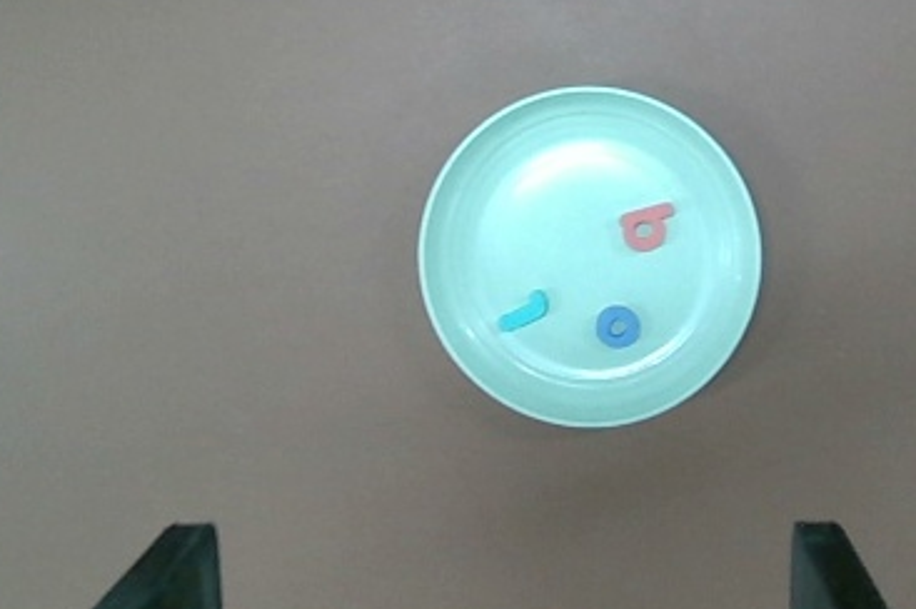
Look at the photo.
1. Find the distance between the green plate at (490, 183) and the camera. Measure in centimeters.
I'd estimate 57.8 cm.
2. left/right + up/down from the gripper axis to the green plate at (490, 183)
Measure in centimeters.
Needs 3.7 cm to the left and 2.3 cm up to point at the green plate at (490, 183).
